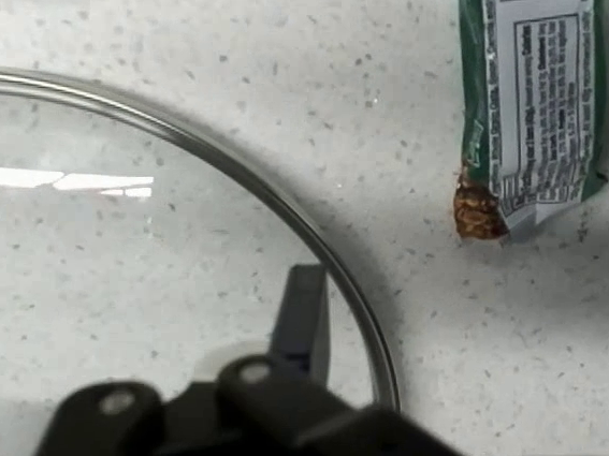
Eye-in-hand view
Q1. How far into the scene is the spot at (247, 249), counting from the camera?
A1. roughly 27.9 centimeters

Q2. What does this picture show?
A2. A round, clear glass object with a metal rim lies on a speckled pale surface near an opened green and white wrapper with something brown poking out, with dark gripper parts at the bottom.

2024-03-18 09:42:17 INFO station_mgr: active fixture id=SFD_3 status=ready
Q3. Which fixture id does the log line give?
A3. SFD_3

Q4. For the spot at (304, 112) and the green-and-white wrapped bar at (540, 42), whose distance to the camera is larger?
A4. the spot at (304, 112)

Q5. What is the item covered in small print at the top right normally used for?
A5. Wrapping a snack

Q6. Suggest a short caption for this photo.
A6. Opened wrapper beside metal-rimmed glass

